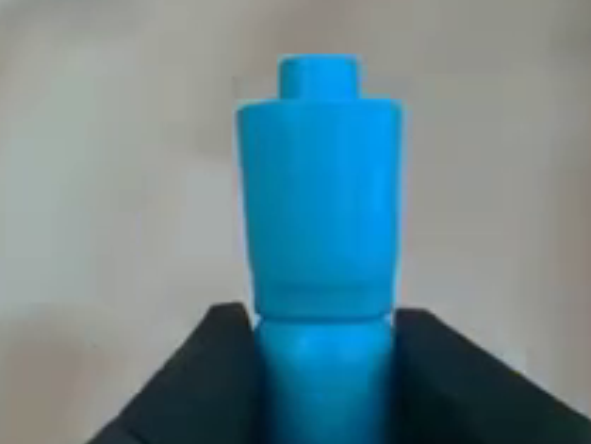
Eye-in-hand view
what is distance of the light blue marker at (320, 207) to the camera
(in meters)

0.094

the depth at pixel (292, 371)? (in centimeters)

9.3

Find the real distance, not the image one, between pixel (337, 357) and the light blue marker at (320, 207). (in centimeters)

1.5

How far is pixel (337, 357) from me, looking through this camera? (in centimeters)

9.4

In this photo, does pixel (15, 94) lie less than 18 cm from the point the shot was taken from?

no

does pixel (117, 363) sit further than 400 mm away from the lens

no

